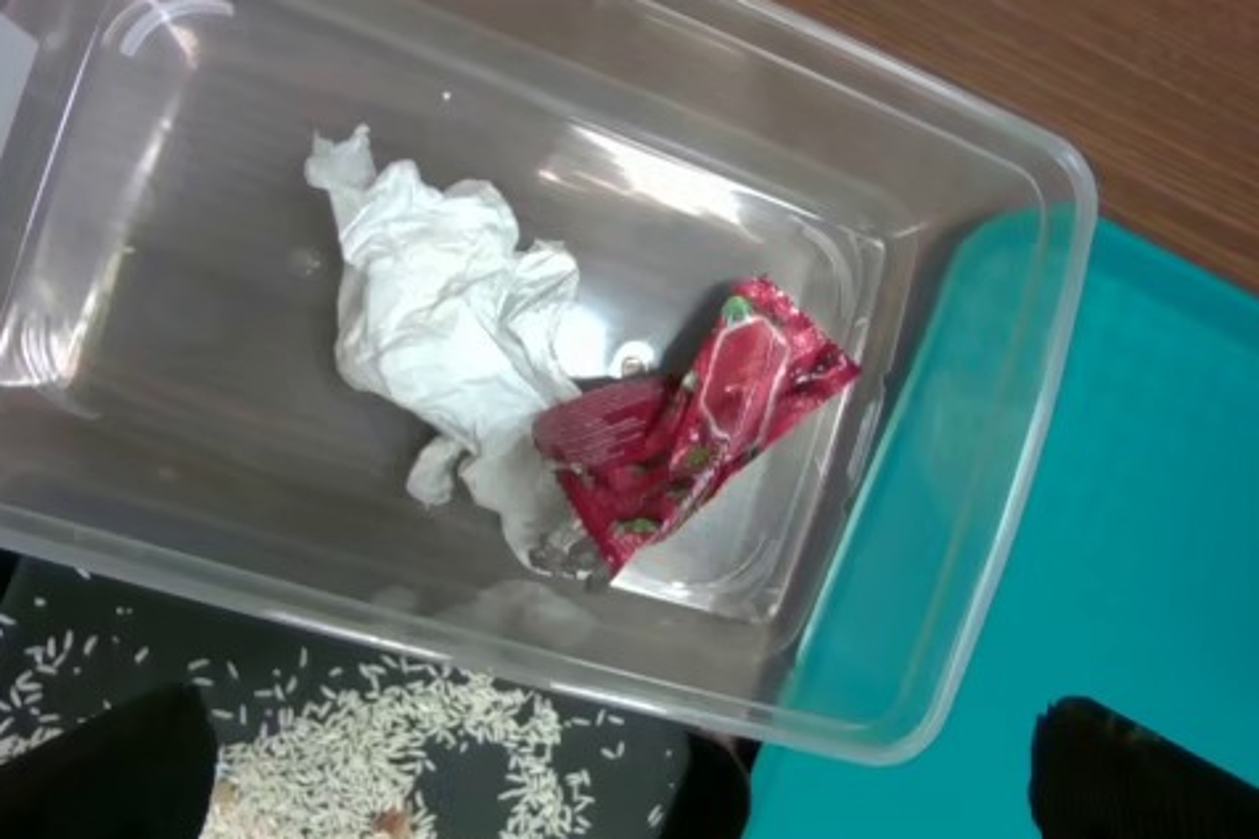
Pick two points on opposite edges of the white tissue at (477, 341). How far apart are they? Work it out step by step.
Real size ≈ 7.1 cm
Opposite edges: (337, 364), (556, 329)
Apparent size = √((556 - 337)² + (364 - 329)²) = 222 px
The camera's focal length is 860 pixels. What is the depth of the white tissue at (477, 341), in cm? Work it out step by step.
Depth = focal length × real size / apparent size = 860 × 7.1 / 222 = 27.5 cm
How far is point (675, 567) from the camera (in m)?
0.329
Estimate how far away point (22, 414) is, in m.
0.280
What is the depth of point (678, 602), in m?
0.331
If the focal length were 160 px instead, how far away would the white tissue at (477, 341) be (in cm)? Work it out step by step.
Depth = focal length × real size / apparent size = 160 × 7.1 / 222 = 5.1 cm
